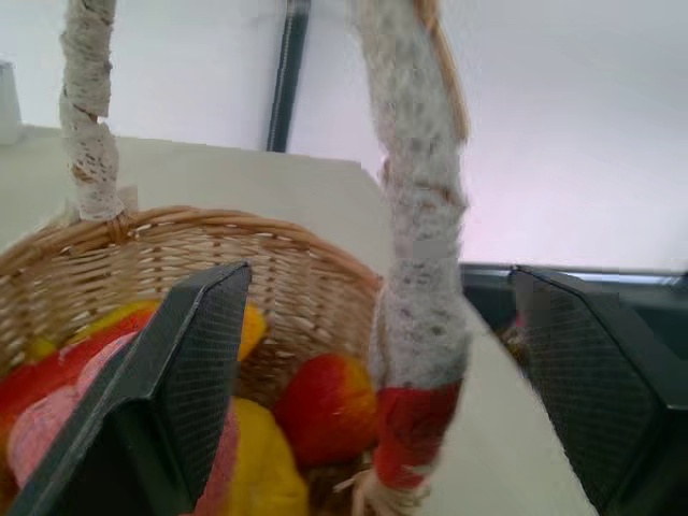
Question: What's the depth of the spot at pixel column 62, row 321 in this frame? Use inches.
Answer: Approx. 8 inches.

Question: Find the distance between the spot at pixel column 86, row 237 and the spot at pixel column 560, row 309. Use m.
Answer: Approx. 0.21 metres.

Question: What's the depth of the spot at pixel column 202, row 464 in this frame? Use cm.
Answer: Approx. 7 centimetres.

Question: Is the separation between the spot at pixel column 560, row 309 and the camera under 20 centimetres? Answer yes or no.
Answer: Yes.

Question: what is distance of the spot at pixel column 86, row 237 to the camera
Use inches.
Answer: Approx. 8 inches.

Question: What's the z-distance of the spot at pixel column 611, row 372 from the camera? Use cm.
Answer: Approx. 7 centimetres.

